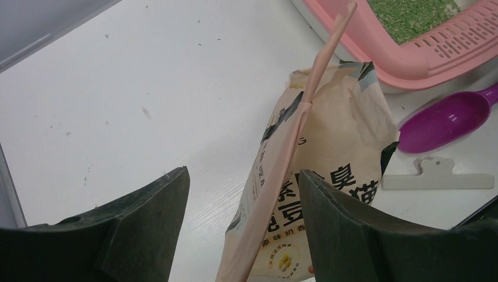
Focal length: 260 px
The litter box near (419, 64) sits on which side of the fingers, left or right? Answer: right
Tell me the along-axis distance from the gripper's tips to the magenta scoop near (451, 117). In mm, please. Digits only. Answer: 173
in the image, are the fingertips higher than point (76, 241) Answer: yes
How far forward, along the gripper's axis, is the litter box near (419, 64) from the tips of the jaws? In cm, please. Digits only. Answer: 20.1
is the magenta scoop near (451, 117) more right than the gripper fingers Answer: yes
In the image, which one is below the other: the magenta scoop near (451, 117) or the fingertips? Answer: the fingertips
